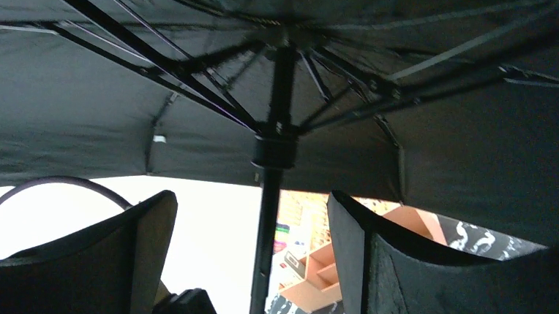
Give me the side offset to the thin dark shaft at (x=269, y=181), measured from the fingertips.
right: 10 mm
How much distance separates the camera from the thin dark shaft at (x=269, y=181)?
170 mm
